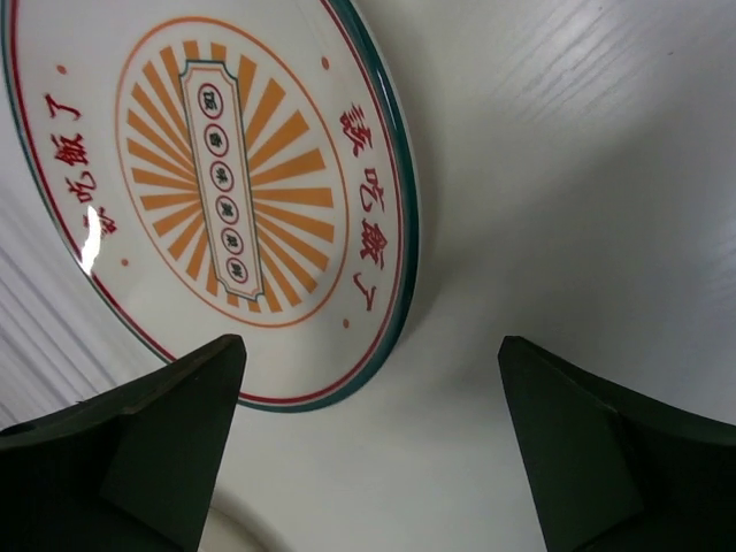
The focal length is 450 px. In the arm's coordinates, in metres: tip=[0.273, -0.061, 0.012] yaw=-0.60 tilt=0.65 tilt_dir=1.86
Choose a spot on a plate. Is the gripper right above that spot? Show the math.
Plate: at (219, 150)
Spot straight below the gripper: (390, 324)
Error right in the picture ≈ -0.077 m
Error up in the picture ≈ 0.053 m
Picture right, in the arm's axes = (cos(yaw), sin(yaw)) = (cos(-0.60), sin(-0.60)) = (0.825, -0.565)
Picture up, in the arm's axes = (-sin(yaw), cos(yaw)) = (0.565, 0.825)
Move = error right * picture right + error up * picture up = -0.077 * (0.825, -0.565) + 0.053 * (0.565, 0.825) = (-0.034, 0.087) m
Goal = tip + move = (0.273, -0.061) + (-0.034, 0.087) = (0.239, 0.026) m
Distance to move = sqrt((-0.034)^2 + 0.087^2) = 0.093 m
Lined up (within 0.02 m)? 0.093 >= 0.02, so no
